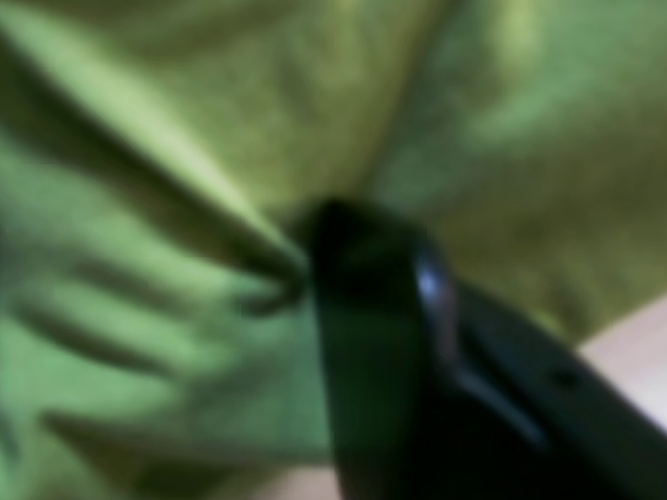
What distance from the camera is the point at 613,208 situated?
125 millimetres

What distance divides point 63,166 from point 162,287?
0.02m

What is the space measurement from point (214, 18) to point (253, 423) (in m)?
0.06

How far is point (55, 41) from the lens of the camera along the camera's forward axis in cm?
10.7

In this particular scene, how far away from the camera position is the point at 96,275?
10.3 cm

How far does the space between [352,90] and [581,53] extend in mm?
30

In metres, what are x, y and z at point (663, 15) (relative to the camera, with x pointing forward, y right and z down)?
(0.120, 0.042, -0.030)

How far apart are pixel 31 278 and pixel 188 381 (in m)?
0.03

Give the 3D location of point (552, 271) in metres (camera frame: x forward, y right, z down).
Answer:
(0.121, 0.029, 0.003)

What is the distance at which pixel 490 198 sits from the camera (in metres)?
0.12

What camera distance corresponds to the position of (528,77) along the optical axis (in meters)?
0.12

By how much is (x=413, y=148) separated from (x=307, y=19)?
24 millimetres

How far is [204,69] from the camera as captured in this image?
0.374 ft

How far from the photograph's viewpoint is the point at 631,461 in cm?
7.0

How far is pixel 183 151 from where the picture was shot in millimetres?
106

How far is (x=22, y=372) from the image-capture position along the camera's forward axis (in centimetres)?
10.1

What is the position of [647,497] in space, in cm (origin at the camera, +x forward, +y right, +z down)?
(6.5, 2.3, 1.9)
